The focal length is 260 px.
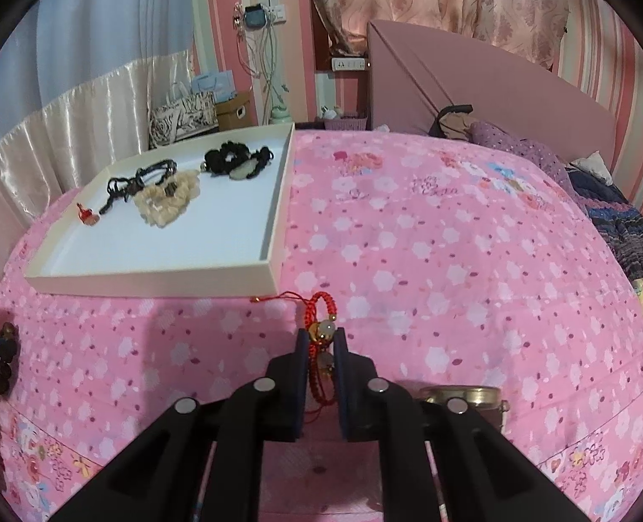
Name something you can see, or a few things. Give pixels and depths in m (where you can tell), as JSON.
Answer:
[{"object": "shallow white tray", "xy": [149, 281], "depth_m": 0.152}, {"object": "pink headboard", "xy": [487, 88], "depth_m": 0.832}, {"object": "small red charm", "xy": [84, 214]}, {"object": "cream bead bracelet", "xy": [168, 197]}]

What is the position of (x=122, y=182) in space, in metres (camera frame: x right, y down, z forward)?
(-0.303, -0.122, 0.296)

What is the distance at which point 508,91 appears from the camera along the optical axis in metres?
0.820

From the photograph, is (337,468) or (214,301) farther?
(214,301)

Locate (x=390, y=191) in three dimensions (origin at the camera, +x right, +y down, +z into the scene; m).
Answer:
(0.066, -0.067, 0.236)

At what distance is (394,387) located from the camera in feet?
0.256

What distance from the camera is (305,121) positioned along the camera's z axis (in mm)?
1129

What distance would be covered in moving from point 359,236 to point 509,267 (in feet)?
0.410

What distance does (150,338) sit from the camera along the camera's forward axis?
14.8cm

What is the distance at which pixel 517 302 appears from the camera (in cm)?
14.3

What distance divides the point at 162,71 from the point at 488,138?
1.276 metres

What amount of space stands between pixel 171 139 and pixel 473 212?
898 mm

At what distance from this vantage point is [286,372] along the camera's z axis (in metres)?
0.087

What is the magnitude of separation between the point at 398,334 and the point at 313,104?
1.218 meters

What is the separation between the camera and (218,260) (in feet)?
0.633

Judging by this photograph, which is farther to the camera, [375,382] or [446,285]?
[446,285]

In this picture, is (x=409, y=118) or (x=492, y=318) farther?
(x=409, y=118)

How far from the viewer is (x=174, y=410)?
59 millimetres
